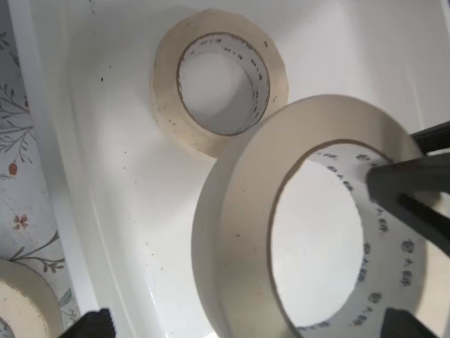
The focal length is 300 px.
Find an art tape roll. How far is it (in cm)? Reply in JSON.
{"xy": [218, 31], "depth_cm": 24.4}
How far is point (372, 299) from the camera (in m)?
0.148
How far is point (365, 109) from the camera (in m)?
0.134
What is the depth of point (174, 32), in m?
0.231
